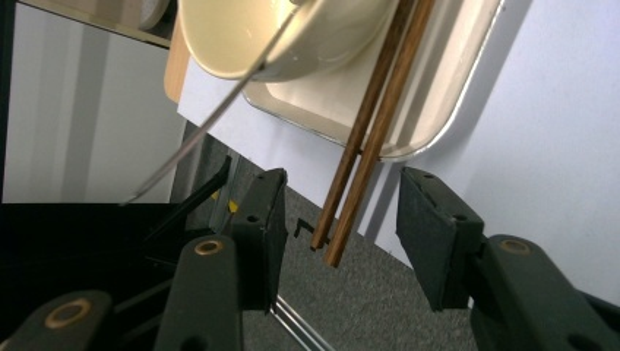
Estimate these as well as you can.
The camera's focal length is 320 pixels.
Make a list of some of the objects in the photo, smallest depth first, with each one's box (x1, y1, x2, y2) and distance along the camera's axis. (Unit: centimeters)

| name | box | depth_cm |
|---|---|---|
| brown wooden chopstick | [325, 0, 434, 266] | 12.9 |
| brown wooden chopstick | [311, 0, 415, 250] | 14.3 |
| cream bowl | [178, 0, 393, 82] | 17.4 |
| white tray | [244, 0, 502, 161] | 18.8 |

